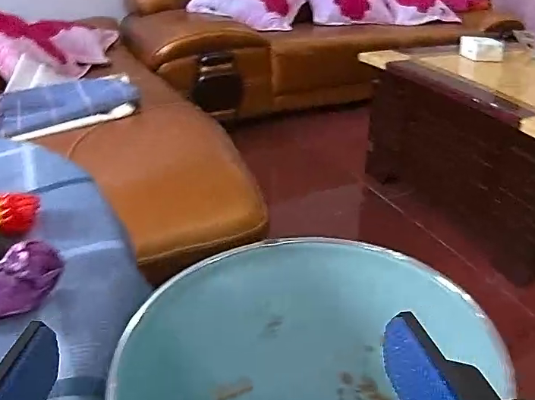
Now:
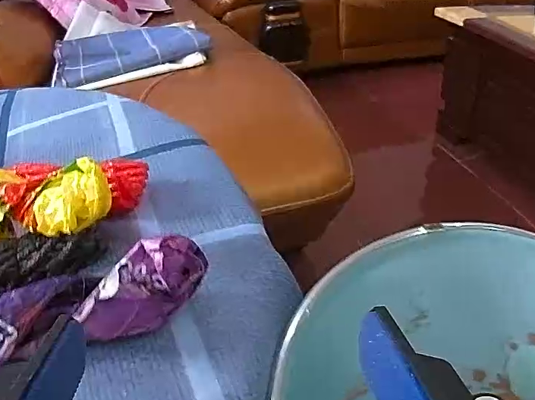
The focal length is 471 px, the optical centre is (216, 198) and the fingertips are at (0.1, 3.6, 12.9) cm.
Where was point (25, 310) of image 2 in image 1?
out of view
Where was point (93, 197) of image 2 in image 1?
out of view
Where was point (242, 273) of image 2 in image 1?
[101, 277]
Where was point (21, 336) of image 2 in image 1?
out of view
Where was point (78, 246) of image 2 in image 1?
out of view
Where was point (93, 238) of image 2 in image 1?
out of view
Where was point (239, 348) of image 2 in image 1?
[88, 329]
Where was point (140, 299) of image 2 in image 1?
[11, 286]
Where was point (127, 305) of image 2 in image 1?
[1, 290]
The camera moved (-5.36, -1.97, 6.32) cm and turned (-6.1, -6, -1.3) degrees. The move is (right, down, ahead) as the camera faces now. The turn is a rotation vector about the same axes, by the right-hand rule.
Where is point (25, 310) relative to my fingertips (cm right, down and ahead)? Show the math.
Match in image 1: out of view, so can't triangulate
Depth ~ 18.2 cm
Right of the camera ~ -8.0 cm
Down from the camera ~ 4.7 cm
Offset = (right, down, depth) - fingertips = (-8.0, 4.7, 18.2) - (0.1, 3.6, 12.9) = (-8.1, 1.1, 5.3) cm
Between the fingers? no
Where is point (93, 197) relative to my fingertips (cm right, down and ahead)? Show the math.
Match in image 1: out of view, so can't triangulate
Depth ~ 19.8 cm
Right of the camera = (x - centre x) * depth / focal length = (93 - 216) * 19.8 / 471 = -5.2 cm
Down from the camera = (y - centre y) * depth / focal length = (197 - 198) * 19.8 / 471 = 0.0 cm
Offset = (right, down, depth) - fingertips = (-5.2, 0.0, 19.8) - (0.1, 3.6, 12.9) = (-5.3, -3.6, 6.9) cm
Between the fingers? no
